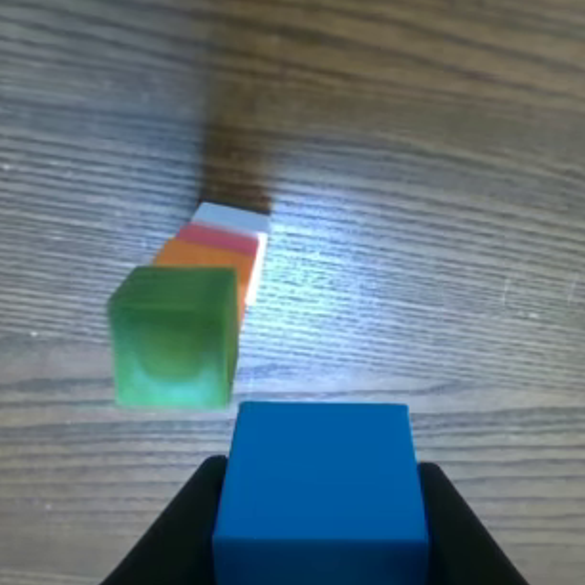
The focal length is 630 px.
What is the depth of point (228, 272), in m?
0.153
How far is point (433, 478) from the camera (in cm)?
9.1
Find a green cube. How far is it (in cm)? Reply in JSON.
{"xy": [174, 327], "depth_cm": 13.8}
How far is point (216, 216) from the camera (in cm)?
21.6
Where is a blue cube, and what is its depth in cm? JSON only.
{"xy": [320, 543], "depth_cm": 7.7}
